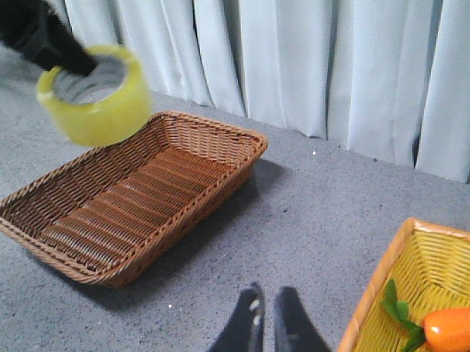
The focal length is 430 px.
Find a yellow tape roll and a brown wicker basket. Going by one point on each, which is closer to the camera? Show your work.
Yellow tape roll: at (99, 108), depth ≈ 41.1 cm
Brown wicker basket: at (99, 218), depth ≈ 61.8 cm
Compare the depths: 41.1 < 61.8
Closer: yellow tape roll
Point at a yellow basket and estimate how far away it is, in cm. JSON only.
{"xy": [442, 267], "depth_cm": 47.9}
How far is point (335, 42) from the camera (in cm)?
66.1
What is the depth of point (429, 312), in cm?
45.4
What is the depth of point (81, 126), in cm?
41.8
